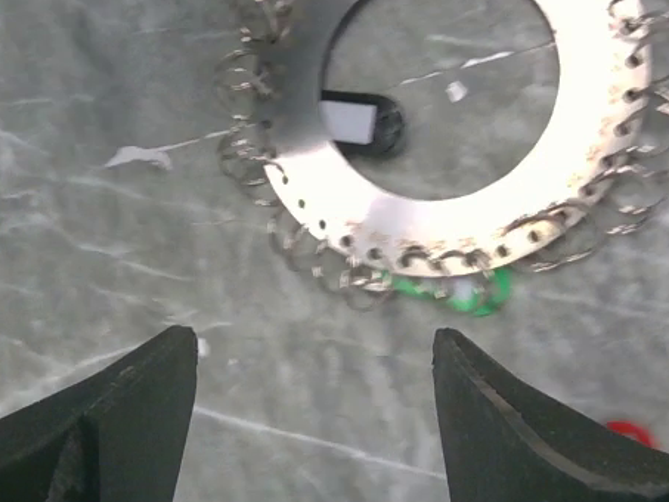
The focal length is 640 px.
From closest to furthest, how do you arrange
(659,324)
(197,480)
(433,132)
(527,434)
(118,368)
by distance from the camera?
(527,434)
(118,368)
(659,324)
(433,132)
(197,480)

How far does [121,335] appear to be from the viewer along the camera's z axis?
0.908 feet

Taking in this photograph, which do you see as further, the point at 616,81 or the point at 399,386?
the point at 399,386

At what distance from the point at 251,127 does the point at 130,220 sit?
6.8cm

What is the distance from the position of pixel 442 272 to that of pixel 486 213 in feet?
0.085

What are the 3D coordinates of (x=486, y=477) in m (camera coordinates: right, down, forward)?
(0.023, 0.034, 0.094)

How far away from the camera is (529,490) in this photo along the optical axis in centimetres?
7.5

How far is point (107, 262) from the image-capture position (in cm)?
27.9

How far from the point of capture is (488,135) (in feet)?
0.755

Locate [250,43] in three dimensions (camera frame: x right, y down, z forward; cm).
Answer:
(-3.4, -8.3, 25.7)

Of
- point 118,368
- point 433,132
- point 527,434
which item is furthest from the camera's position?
point 433,132

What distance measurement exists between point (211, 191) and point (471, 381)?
180mm

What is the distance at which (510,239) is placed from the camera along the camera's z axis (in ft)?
0.730

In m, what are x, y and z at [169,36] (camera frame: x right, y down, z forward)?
(-0.070, -0.090, 0.270)

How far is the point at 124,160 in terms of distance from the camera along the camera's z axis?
0.277 meters

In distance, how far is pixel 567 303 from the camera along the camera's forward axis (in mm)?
222

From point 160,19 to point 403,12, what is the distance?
4.13 inches

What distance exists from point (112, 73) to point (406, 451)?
200 millimetres

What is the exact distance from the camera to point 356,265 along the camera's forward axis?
0.792 ft

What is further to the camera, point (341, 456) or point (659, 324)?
point (341, 456)

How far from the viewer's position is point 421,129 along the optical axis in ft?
0.779

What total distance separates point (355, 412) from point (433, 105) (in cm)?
11.9

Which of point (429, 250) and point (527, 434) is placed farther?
point (429, 250)
